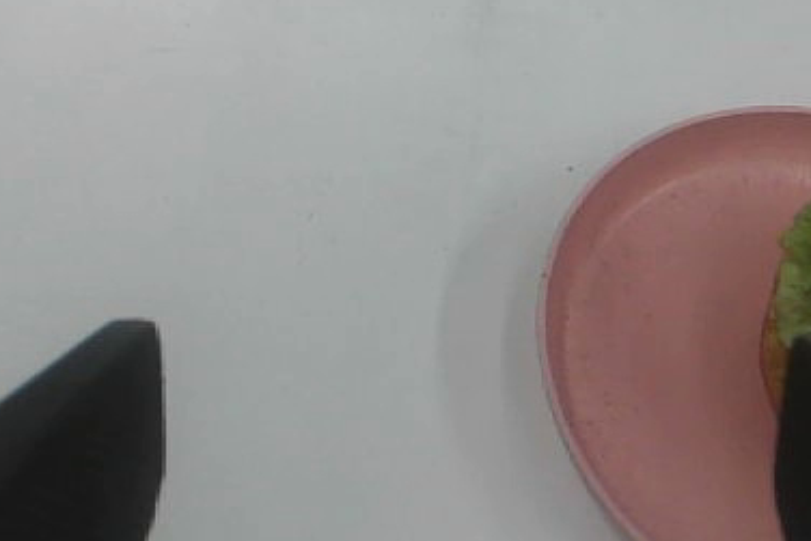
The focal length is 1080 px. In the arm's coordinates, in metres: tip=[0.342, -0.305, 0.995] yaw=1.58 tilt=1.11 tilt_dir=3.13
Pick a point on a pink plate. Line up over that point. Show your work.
Pink plate: at (654, 311)
Spot straight below the gripper: below the picture
Offset right in the picture ≈ 0.076 m
Offset up in the picture ≈ 0.155 m
Picture right, in the arm's axes = (cos(yaw), sin(yaw)) = (cos(1.58), sin(1.58)) = (-0.009, 1.000)
Picture up, in the arm's axes = (-sin(yaw), cos(yaw)) = (-1.000, -0.009)
Move = offset right · picture right + offset up · picture up = 0.076 · (-0.009, 1.000) + 0.155 · (-1.000, -0.009) = (-0.156, 0.075) m
Goal = tip + move = (0.342, -0.305) + (-0.156, 0.075) = (0.186, -0.230) m
Length of the move = √((-0.156)² + 0.075²) = 0.173 m
Lined up before moving (within 0.02 m)? 0.173 ≥ 0.02, so no
